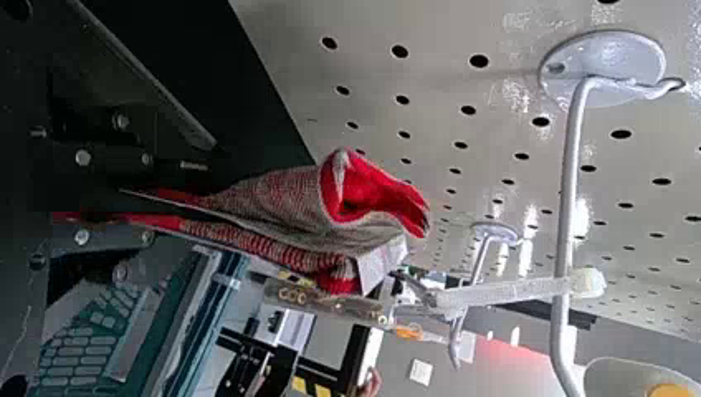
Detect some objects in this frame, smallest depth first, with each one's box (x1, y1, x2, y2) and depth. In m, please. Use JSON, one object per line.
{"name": "white metal hook", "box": [551, 76, 684, 397], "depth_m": 0.106}
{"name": "white perforated metal panel", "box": [231, 0, 701, 341], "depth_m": 0.154}

